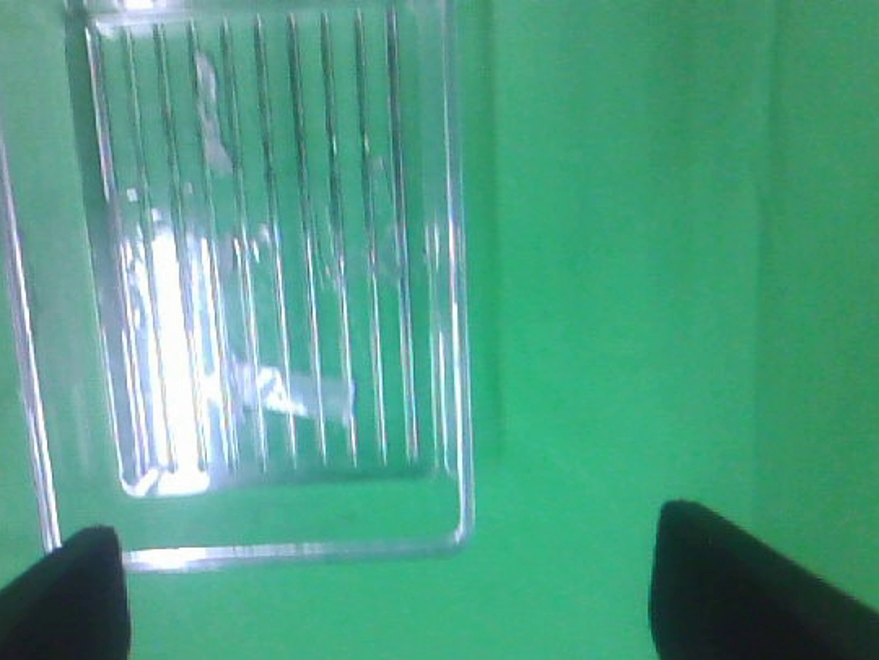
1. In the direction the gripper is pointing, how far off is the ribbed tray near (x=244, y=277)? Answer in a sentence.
Depth-wise, along the approach, the ribbed tray near (x=244, y=277) lies in front of the fingers by 18.3 centimeters.
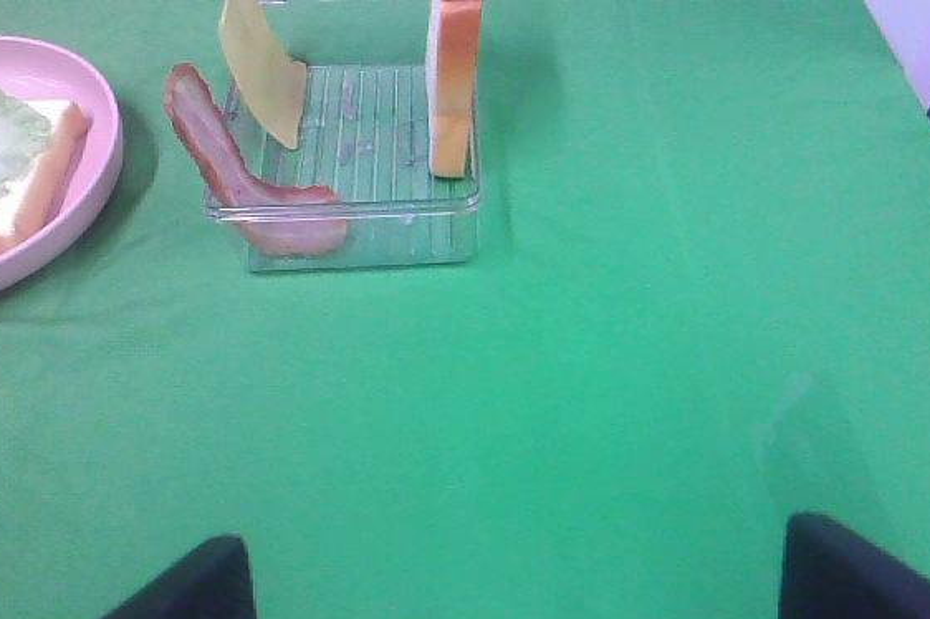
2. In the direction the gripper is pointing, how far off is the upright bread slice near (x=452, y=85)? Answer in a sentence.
Depth-wise, along the approach, the upright bread slice near (x=452, y=85) lies in front of the fingers by 34.0 centimeters.
